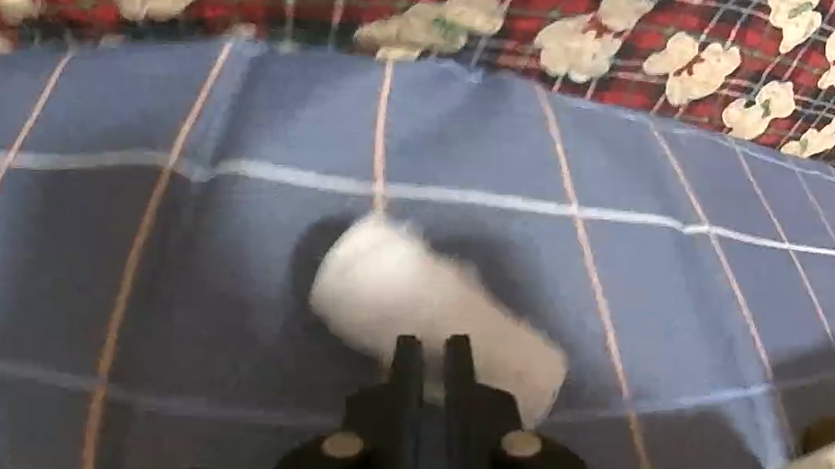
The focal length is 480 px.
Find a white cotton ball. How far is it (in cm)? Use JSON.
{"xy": [415, 301], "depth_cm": 13.8}
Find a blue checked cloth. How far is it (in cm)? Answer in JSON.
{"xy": [53, 242], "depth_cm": 13.6}
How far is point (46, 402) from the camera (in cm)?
10.3
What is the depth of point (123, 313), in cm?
13.0
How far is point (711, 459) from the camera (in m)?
0.152
